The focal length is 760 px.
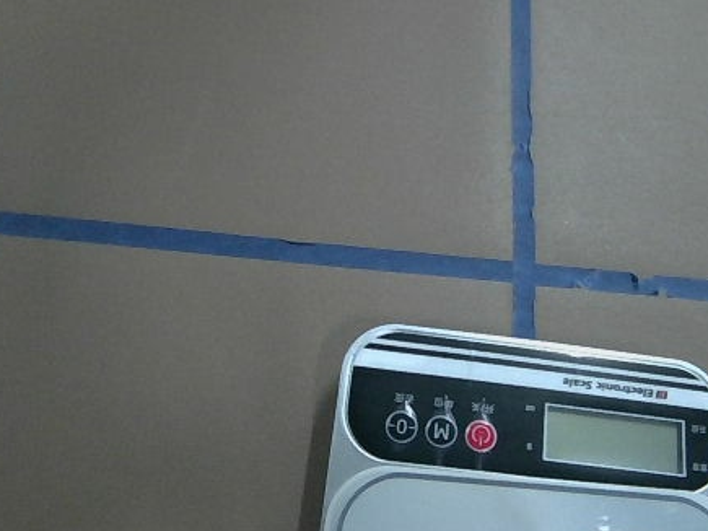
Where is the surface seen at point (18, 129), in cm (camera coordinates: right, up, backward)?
(-13.9, 5.6, -33.3)

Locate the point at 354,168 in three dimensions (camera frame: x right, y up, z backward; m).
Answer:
(0.000, 0.042, -0.334)

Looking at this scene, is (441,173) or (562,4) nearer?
(441,173)

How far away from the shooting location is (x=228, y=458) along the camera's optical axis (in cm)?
28.5

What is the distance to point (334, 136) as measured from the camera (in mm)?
340

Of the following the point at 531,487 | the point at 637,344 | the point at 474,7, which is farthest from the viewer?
the point at 474,7

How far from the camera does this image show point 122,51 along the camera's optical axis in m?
0.350

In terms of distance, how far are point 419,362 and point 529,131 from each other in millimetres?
131

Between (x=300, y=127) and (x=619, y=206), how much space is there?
0.146m

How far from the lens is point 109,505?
0.277 m

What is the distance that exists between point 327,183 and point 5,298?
13.5cm

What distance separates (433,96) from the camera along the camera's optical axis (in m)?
0.350

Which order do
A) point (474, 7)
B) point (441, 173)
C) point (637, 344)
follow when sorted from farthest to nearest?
point (474, 7)
point (441, 173)
point (637, 344)

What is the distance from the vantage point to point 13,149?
0.330m

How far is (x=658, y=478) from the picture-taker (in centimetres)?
26.7

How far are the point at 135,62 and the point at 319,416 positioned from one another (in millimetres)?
177

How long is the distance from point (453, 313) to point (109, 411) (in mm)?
138

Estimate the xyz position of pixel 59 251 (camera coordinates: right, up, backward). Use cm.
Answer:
(-11.7, 0.5, -31.4)

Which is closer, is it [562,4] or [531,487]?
[531,487]

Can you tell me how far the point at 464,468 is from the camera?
0.265m

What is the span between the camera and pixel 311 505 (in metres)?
0.279

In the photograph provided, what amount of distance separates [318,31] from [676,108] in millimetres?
172

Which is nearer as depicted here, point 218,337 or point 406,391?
point 406,391
